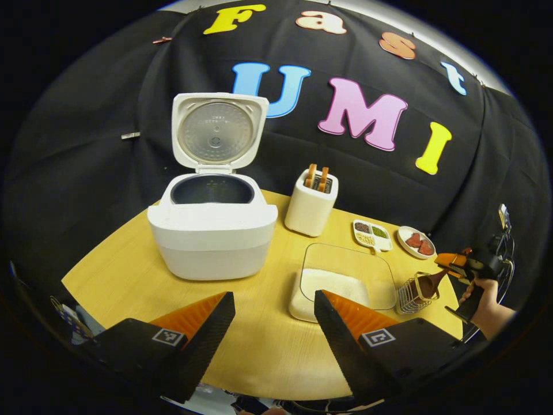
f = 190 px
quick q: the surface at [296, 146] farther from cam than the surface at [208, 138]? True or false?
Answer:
true
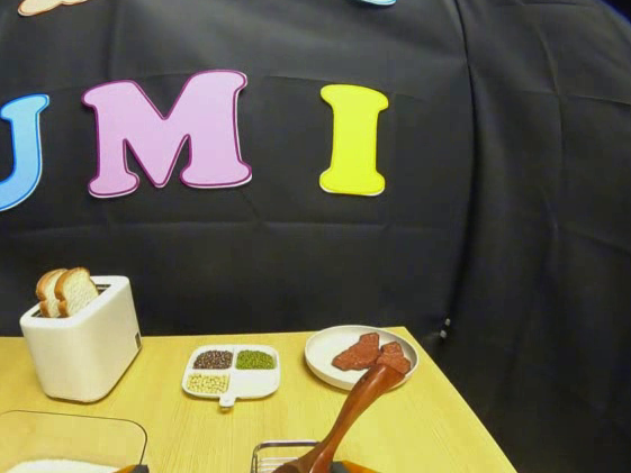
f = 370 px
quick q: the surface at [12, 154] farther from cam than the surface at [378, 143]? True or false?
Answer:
false
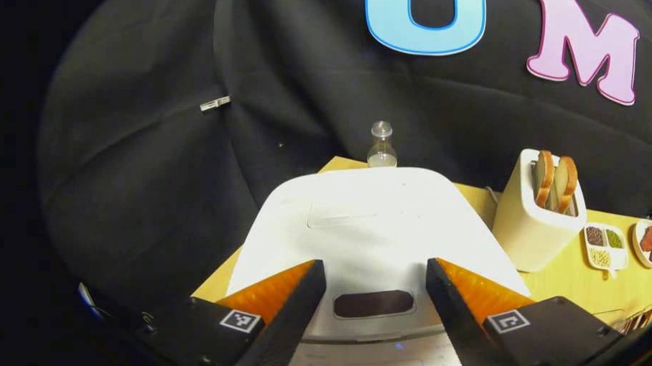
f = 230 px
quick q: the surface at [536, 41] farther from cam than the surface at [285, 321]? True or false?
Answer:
true
